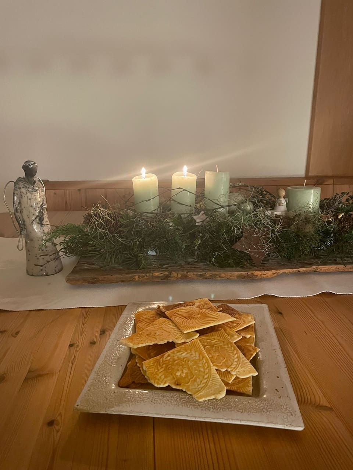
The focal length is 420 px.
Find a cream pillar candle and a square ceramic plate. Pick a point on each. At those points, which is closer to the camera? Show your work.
Cream pillar candle: pixel (183, 196), depth ≈ 95.6 cm
Square ceramic plate: pixel (180, 403), depth ≈ 53.4 cm
Comparison: 53.4 < 95.6
Closer: square ceramic plate
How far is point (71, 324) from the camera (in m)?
0.727
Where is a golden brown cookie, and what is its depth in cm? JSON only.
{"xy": [186, 371], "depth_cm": 55.6}
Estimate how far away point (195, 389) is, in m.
0.540
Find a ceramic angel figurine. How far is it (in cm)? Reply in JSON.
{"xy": [35, 223], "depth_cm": 85.5}
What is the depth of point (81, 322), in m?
0.732
